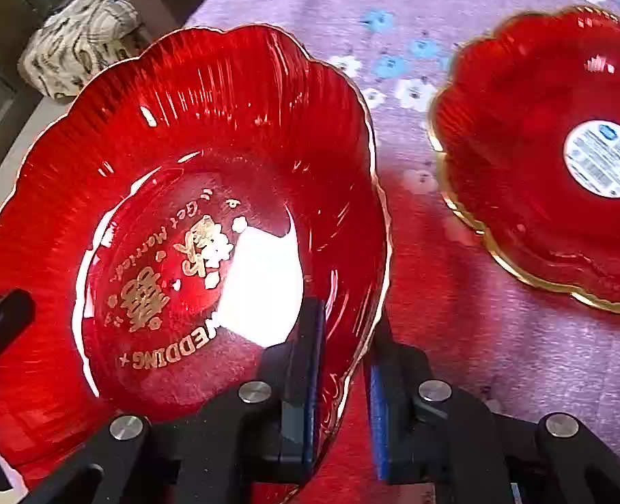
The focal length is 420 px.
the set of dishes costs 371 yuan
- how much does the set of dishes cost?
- 371 yuan
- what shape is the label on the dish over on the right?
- round
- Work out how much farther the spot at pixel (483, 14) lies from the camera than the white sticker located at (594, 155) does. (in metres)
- 0.058 metres
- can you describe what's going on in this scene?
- a dark gripper is positioned at the edge of a red see-through dish with gold decoration in the middle. another red dish with a gold rim sits to the right, and both are over a purple cloth with little flowers on it. there's also some patterned fabric up in the top left corner.
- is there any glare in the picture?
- yes, a bright white reflection inside the dish on the left
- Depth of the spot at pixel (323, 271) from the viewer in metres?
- 0.143 metres
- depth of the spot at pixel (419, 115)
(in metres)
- 0.209 metres
